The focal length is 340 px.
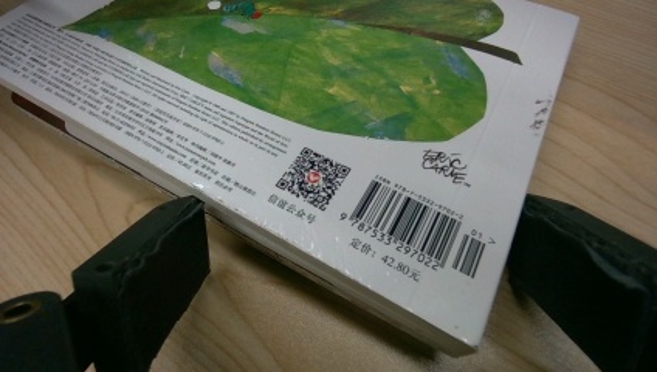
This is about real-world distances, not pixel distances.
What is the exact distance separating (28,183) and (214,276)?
8.1 cm

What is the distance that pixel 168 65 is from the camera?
10.1 centimetres

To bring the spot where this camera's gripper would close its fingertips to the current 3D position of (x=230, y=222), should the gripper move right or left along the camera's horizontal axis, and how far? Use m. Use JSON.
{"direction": "left", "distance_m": 0.034}

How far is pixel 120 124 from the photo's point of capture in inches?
3.61

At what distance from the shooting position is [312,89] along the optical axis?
9.6 centimetres

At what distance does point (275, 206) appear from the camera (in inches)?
3.11

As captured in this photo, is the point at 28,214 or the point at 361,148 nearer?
the point at 361,148

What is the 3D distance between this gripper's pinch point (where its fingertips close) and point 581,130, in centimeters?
8.6

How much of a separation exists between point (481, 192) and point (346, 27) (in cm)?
6.7

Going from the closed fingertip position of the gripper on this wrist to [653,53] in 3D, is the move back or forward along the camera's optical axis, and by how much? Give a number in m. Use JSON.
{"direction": "forward", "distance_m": 0.021}

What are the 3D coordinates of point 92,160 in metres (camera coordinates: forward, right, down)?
(0.123, -0.087, -0.009)

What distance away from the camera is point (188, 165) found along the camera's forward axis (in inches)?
3.33

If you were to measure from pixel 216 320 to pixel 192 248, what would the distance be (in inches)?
1.24

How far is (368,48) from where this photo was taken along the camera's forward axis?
0.103 meters

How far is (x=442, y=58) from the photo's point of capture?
0.101m

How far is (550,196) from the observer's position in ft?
0.352

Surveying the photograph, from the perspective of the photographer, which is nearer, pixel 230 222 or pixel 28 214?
pixel 230 222

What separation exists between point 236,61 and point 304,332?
0.266 feet

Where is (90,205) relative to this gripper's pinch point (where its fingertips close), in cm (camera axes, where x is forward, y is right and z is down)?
(0.2, -9.0, 0.0)

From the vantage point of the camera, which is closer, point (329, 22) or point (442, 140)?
point (442, 140)

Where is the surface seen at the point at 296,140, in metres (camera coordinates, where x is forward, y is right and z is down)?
(0.087, -0.008, -0.012)

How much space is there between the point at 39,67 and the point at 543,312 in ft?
0.537

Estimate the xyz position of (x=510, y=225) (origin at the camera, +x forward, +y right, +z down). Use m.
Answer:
(0.076, 0.041, 0.009)

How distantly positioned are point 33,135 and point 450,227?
0.156 meters

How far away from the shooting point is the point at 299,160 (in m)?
0.084
